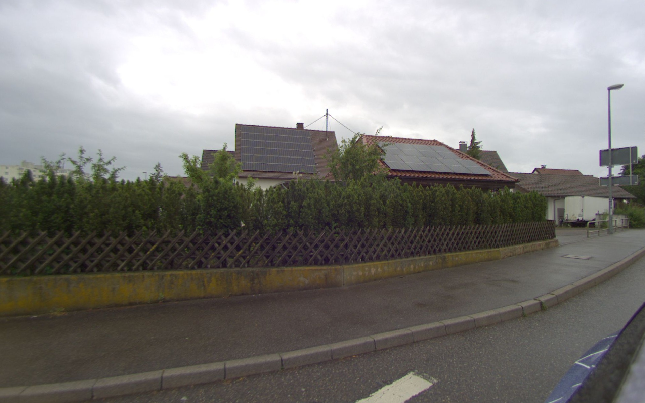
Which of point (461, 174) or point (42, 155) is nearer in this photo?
point (42, 155)

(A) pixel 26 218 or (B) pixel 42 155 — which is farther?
(B) pixel 42 155

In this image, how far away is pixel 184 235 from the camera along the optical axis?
16.1 feet

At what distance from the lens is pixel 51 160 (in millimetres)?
9520

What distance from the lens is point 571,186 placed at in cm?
3006

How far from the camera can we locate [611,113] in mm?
18344

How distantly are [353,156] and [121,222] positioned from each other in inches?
267

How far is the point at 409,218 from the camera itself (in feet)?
22.9

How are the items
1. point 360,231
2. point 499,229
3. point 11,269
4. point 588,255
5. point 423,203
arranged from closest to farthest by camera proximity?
point 11,269, point 360,231, point 423,203, point 499,229, point 588,255

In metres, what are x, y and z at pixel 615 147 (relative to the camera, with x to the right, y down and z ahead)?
(16.32, -2.66, 18.33)

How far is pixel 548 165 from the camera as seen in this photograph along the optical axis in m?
61.6

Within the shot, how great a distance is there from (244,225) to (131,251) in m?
1.68

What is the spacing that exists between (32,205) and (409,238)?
20.8 ft

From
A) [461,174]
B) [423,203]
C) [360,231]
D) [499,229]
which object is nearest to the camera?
[360,231]

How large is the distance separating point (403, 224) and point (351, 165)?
3.52 metres

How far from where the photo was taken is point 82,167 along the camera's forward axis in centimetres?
949

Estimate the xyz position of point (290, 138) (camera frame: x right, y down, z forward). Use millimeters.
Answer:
(-2547, -5137, 30111)

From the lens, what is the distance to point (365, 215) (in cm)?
653

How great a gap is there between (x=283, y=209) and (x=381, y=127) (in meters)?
5.58

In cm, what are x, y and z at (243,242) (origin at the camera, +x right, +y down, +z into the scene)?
(-121, 70, 542)

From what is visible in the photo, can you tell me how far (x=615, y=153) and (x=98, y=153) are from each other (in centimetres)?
2417

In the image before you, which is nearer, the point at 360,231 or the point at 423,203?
the point at 360,231

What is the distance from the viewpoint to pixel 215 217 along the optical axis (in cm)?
504
